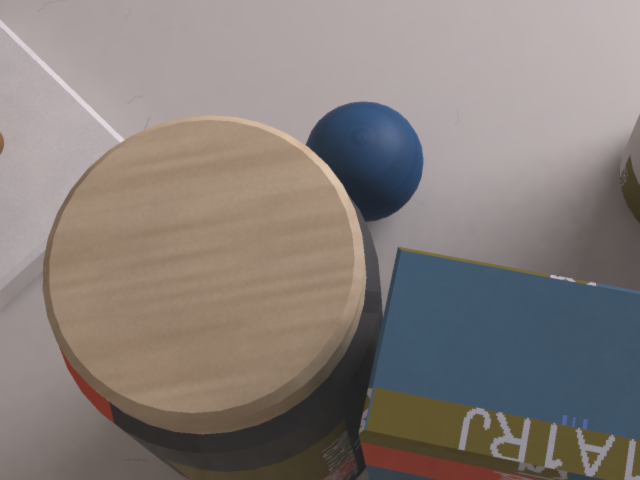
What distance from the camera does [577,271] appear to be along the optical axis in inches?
15.59

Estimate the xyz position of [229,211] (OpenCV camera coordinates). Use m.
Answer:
(-0.019, -0.006, 0.253)

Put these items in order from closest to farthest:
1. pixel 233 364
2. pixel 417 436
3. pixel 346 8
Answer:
pixel 417 436
pixel 233 364
pixel 346 8

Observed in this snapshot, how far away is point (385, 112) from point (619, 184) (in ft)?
0.286

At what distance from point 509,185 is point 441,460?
205 millimetres

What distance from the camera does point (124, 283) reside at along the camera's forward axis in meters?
0.250

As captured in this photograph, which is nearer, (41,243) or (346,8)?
(41,243)

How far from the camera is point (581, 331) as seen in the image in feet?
0.692

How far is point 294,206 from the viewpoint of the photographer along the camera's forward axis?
252mm

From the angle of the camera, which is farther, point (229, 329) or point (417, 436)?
point (229, 329)

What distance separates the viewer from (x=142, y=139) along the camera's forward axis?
26.0 cm

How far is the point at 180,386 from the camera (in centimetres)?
24.1

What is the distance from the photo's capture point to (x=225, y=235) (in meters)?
0.251

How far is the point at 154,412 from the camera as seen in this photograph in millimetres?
241

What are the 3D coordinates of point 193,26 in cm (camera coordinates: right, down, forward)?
(-4.7, -7.9, 43.7)

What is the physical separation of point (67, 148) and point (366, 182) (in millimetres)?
107

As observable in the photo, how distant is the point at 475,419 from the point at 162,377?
0.226ft

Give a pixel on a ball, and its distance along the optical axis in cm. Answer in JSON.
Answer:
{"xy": [370, 155], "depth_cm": 37.3}
